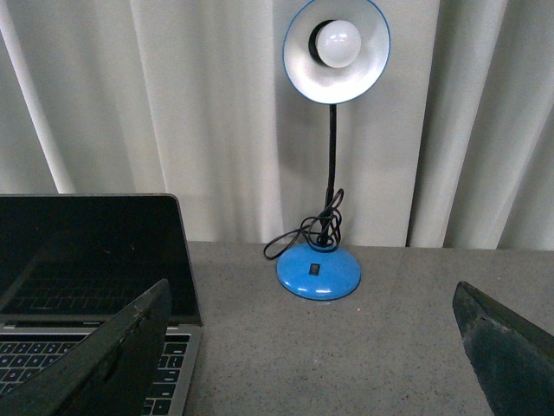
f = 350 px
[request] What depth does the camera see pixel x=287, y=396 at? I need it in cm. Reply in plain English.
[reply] Looking through the camera, pixel x=287, y=396 is about 38.4 centimeters away.
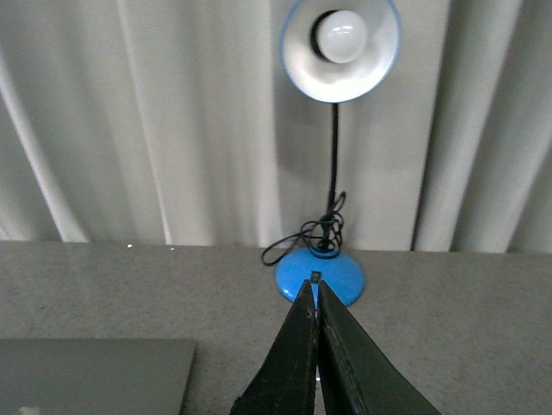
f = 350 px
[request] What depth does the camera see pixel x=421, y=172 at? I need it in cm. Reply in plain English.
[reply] Looking through the camera, pixel x=421, y=172 is about 52.0 centimeters away.
